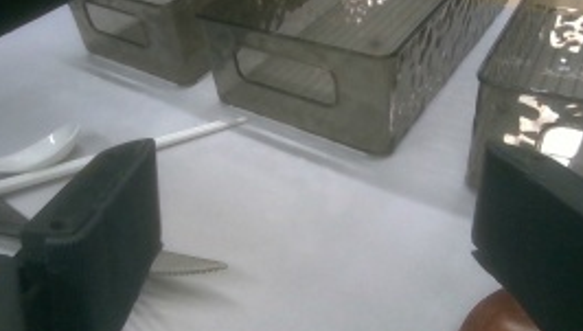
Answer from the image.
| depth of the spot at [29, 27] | 53 centimeters |
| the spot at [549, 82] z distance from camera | 35 centimeters |
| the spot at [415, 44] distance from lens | 28 centimeters |
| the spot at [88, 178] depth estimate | 8 centimeters |
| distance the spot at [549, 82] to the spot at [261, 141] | 22 centimeters |
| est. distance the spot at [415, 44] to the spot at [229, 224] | 16 centimeters |
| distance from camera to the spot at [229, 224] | 29 centimeters |
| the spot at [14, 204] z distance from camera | 32 centimeters |
